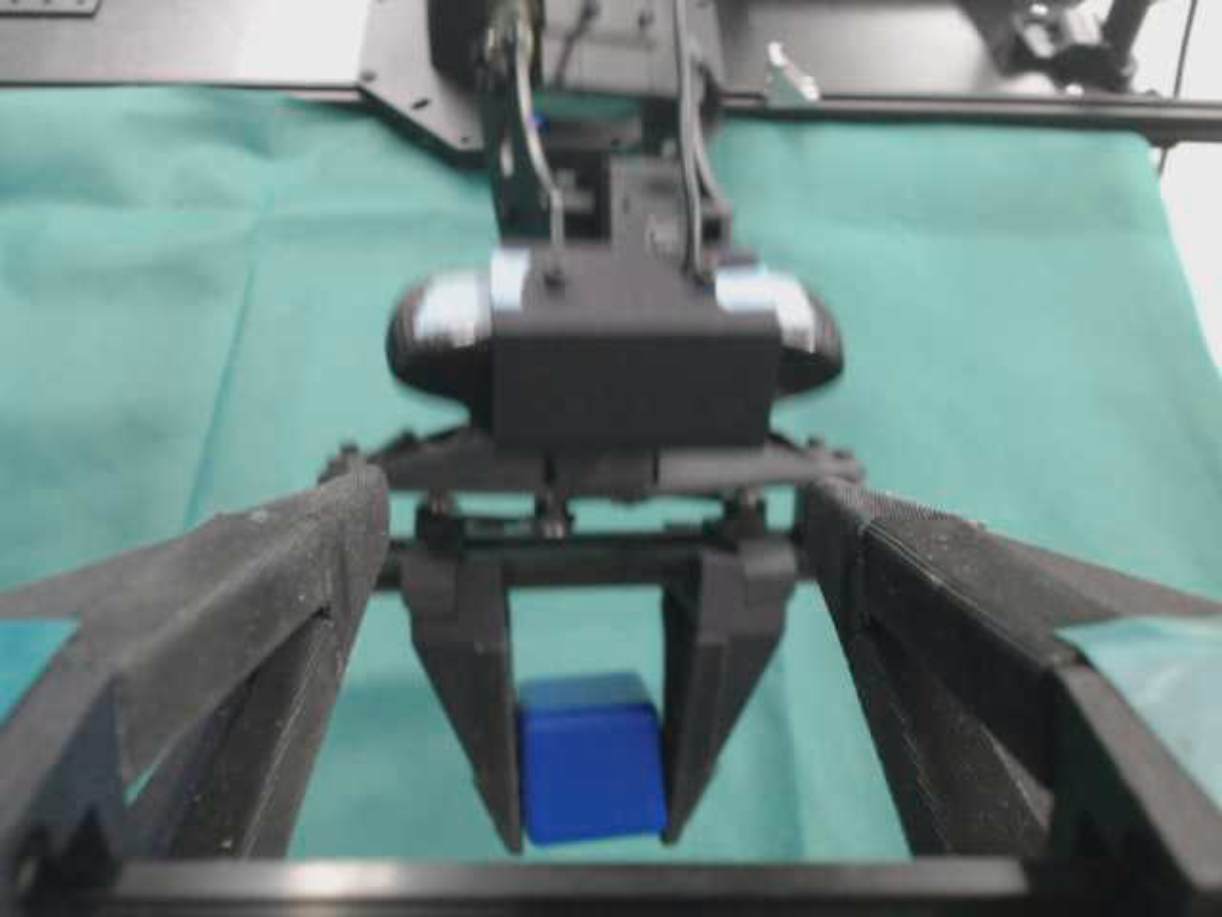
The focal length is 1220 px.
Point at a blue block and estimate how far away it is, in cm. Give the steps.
Pixel: (587, 726)
Edges: (522, 763), (659, 751)
Apparent size = √((659 - 522)² + (763 - 751)²) = 138 px
True size ≈ 3.2 cm
Depth = focal length × true size / apparent size = 1220 × 3.2 / 138 = 28.3 cm
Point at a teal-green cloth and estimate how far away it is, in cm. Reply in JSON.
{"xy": [210, 249], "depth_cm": 58.9}
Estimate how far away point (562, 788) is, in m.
0.280
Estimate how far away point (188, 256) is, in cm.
58.6
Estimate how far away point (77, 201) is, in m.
0.608
